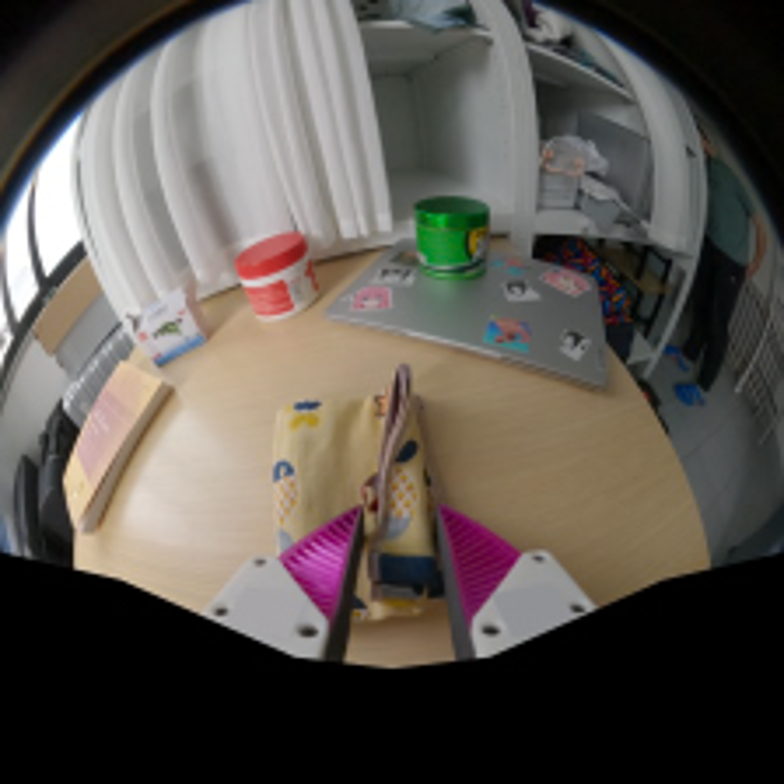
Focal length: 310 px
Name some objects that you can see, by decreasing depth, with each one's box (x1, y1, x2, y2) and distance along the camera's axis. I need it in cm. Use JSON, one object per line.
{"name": "small white box", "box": [130, 287, 206, 368], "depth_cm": 33.1}
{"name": "white jar with red lid", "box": [234, 231, 318, 322], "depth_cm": 32.5}
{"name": "green jar", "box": [416, 196, 490, 280], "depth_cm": 30.3}
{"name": "silver laptop", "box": [326, 242, 606, 388], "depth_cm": 29.0}

